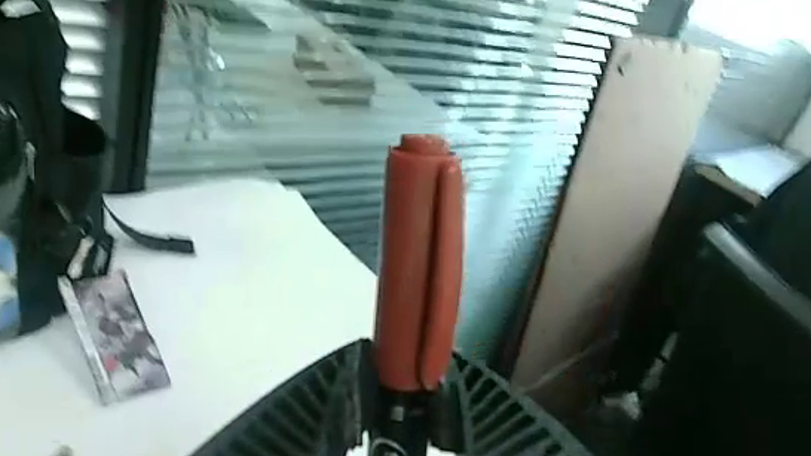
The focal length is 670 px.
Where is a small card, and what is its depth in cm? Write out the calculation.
Location: (115, 334)
Edges: (95, 278), (136, 394)
Size in pixels = √((136 − 95)² + (394 − 278)²) = 123 px
Real size ≈ 8.1 cm
Depth = focal length × real size ÷ size in pixels = 670 × 8.1 ÷ 123 = 44.1 cm
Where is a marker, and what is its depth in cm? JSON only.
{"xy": [418, 253], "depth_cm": 12.0}
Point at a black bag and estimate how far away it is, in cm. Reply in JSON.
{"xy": [14, 104], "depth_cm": 37.4}
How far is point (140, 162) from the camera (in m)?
0.61
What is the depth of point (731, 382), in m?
0.66
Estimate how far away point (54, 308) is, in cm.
43.8
